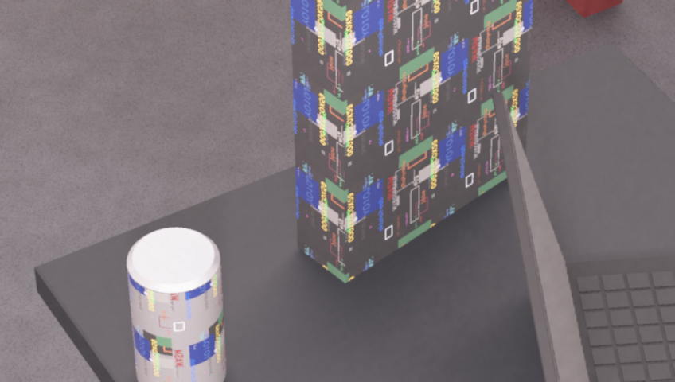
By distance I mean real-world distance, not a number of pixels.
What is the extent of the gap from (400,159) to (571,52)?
1.71 m

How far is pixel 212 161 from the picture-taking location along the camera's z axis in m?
3.56

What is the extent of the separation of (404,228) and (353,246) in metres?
0.06

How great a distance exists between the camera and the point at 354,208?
2028mm

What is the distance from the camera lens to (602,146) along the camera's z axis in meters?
2.19

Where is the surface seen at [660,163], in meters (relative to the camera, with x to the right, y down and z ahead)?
(0.258, -0.022, 2.168)

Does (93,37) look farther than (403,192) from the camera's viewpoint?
Yes

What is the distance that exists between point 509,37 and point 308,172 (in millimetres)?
184

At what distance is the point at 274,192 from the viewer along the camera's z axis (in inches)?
84.56

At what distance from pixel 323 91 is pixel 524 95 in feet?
0.71

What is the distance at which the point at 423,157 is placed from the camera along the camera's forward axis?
80.99 inches

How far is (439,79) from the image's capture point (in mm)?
2019

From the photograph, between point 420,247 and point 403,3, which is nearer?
point 403,3

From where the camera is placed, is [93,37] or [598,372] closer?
[598,372]

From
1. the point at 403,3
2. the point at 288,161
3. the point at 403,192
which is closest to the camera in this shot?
the point at 403,3

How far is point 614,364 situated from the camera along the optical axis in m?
1.99

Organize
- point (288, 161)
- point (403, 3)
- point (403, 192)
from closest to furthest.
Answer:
point (403, 3) < point (403, 192) < point (288, 161)

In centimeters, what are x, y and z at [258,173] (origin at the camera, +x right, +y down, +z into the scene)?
(-10.3, -2.3, 353.9)

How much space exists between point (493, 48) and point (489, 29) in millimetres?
23

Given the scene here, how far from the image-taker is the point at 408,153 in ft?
6.70

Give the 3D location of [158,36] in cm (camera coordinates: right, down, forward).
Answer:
(-24.7, -21.4, 374.9)

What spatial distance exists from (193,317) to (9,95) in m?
1.79

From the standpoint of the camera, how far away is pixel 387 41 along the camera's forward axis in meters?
1.95
